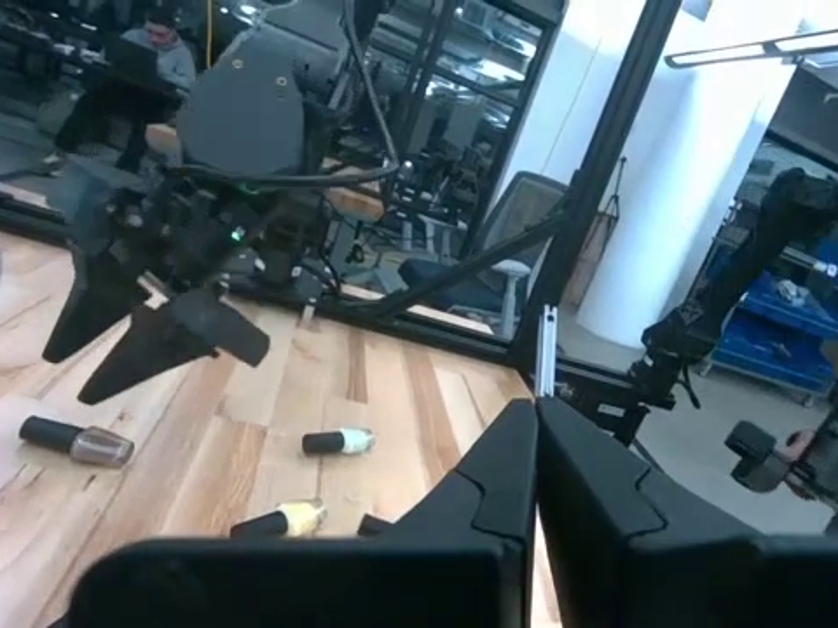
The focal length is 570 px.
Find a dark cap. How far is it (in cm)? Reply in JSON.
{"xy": [42, 433], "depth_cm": 35.6}
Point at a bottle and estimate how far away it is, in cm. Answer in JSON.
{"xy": [93, 445], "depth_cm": 36.1}
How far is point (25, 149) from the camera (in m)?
3.483
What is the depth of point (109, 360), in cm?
34.4
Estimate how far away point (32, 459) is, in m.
0.349
